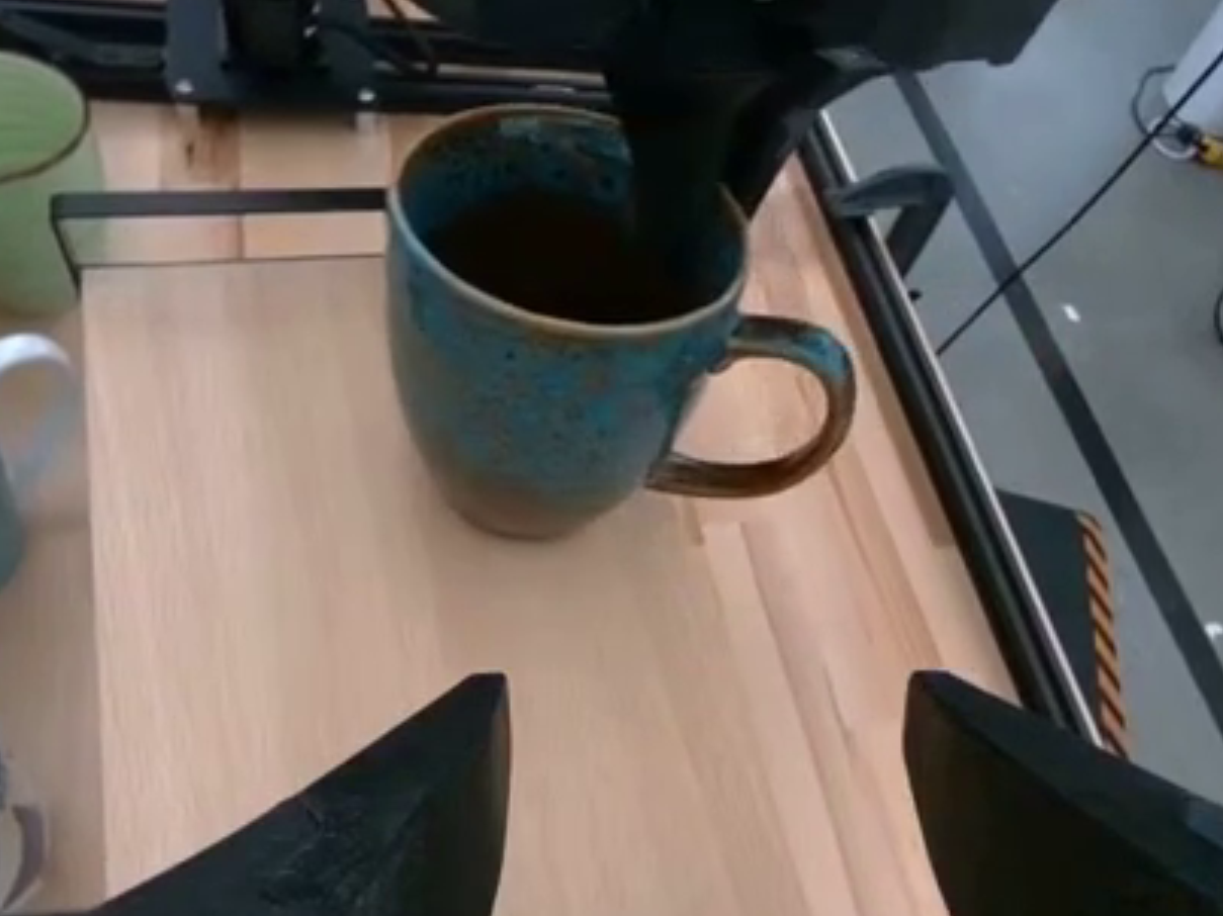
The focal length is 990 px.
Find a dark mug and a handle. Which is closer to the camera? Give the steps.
Dark mug: pixel (562, 338), depth ~ 23.9 cm
Handle: pixel (772, 338), depth ~ 27.4 cm
Compare the depths: 23.9 < 27.4
Closer to the camera: dark mug
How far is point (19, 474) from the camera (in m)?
0.45
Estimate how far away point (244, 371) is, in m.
0.35
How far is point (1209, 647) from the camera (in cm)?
168.6
